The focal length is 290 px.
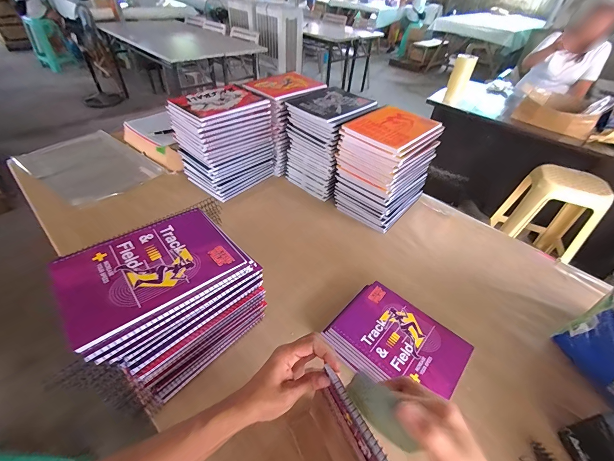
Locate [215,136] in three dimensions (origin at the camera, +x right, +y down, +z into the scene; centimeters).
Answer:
(-22.5, -23.1, 71.0)

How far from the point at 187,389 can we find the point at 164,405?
0.037 metres

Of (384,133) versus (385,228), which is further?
(385,228)

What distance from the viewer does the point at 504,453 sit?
1.365 feet

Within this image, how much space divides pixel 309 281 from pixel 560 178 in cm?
195.2

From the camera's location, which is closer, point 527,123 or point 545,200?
point 545,200

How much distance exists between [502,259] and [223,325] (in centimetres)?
66.5

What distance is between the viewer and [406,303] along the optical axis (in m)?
0.566

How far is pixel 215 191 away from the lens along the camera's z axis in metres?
0.812

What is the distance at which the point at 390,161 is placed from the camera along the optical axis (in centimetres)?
63.3

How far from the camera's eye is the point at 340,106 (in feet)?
2.578

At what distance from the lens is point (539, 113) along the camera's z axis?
6.162ft

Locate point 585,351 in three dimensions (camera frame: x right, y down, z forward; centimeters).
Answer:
(49.0, 21.2, 50.8)

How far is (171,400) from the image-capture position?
44.5cm

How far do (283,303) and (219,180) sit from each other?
400 mm

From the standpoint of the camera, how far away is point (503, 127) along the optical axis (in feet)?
7.023

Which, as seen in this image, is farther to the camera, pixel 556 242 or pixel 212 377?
pixel 556 242

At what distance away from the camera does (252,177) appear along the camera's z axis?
0.888 metres

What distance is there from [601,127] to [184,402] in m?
2.509

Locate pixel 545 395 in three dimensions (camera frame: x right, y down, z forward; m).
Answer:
(0.394, 0.272, 0.477)

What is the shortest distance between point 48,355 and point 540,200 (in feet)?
9.071

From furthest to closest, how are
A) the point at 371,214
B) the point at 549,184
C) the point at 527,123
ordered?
the point at 527,123, the point at 549,184, the point at 371,214

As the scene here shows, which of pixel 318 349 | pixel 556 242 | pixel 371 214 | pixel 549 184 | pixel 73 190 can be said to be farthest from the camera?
pixel 556 242
